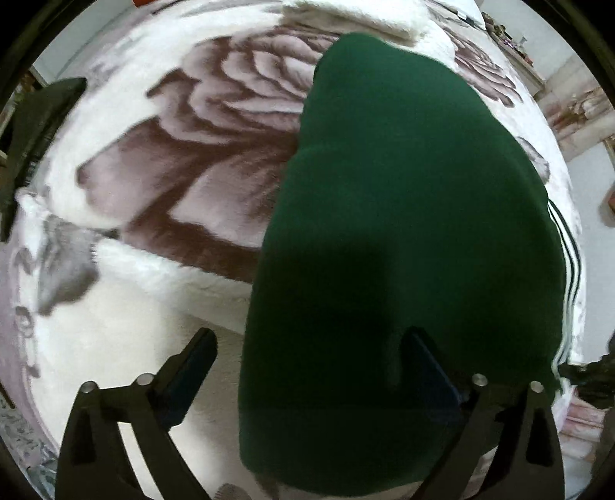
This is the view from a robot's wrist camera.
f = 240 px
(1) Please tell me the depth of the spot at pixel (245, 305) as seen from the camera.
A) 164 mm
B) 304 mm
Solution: A
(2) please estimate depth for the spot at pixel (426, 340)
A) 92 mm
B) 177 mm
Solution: A
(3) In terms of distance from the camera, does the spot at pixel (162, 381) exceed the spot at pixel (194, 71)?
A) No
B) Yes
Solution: A
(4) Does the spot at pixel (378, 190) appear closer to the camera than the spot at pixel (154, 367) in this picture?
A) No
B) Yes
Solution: B
